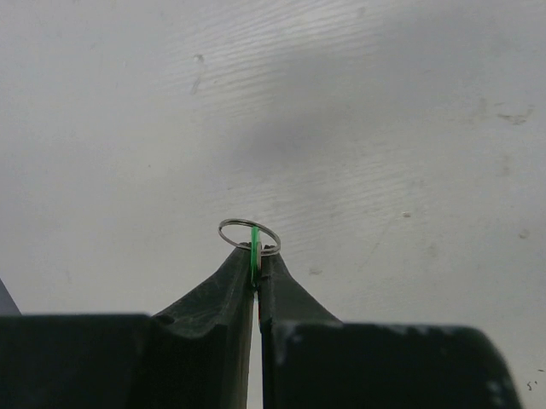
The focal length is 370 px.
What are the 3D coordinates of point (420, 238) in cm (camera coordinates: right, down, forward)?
(9.6, 2.2, 24.0)

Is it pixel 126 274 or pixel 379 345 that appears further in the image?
pixel 126 274

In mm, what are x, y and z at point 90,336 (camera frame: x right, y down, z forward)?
(-16, 12, 32)

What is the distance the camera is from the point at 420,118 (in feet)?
0.704

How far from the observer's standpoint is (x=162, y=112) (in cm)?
22.1

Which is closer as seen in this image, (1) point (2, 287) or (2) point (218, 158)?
(2) point (218, 158)

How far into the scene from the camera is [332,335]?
0.032 m

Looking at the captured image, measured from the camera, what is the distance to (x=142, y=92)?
0.218 meters

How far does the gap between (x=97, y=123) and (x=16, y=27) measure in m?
0.066

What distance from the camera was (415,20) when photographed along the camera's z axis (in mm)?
197

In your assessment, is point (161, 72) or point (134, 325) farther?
point (161, 72)

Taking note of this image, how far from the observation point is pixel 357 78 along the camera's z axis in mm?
209

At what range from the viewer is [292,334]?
0.106 feet

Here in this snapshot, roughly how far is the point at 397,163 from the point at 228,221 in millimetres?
112

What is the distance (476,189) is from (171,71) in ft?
0.645

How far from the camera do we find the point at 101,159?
23.4cm

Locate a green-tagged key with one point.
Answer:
(256,245)

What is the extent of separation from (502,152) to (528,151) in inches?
0.60
